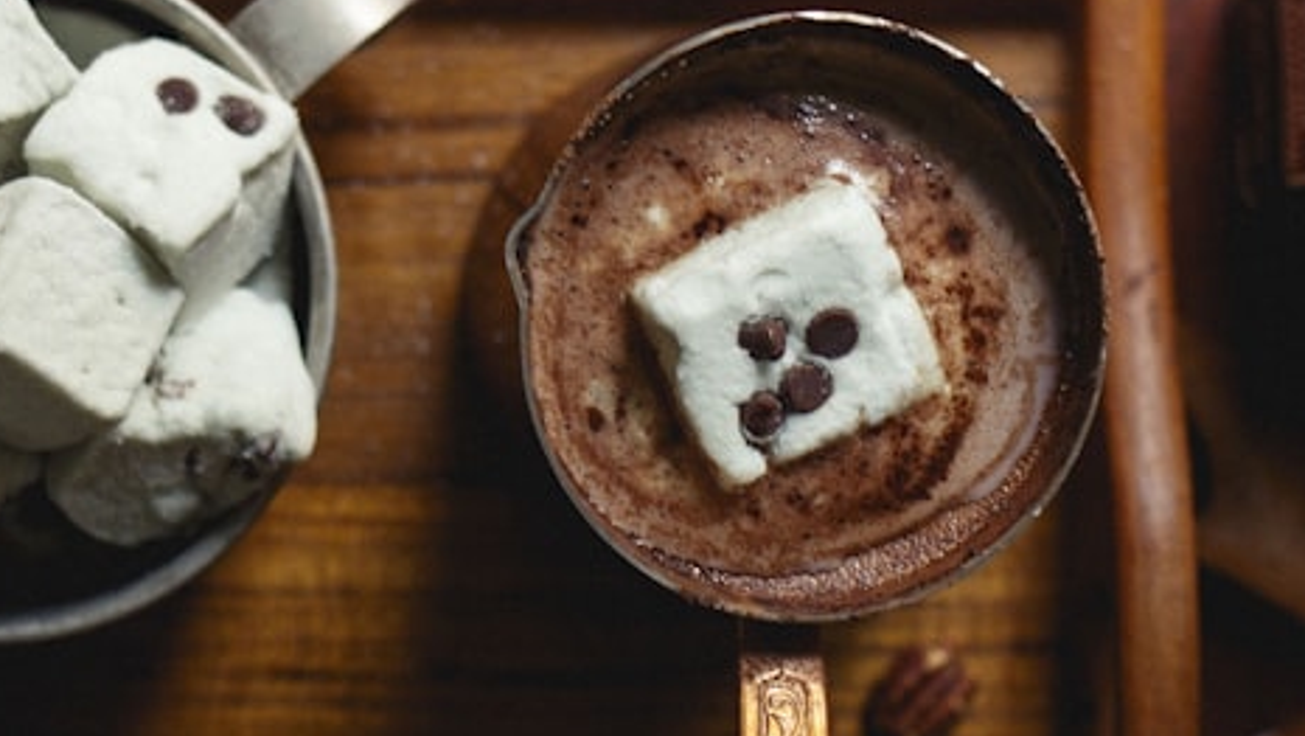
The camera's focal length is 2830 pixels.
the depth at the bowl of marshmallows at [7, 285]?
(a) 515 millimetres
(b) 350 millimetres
(b)
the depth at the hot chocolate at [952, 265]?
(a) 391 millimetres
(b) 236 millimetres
(a)
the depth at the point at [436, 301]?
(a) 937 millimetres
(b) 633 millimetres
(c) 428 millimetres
(c)
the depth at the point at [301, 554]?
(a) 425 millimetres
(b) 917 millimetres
(a)
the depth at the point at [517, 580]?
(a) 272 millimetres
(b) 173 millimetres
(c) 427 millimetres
(c)
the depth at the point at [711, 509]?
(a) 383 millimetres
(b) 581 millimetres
(a)
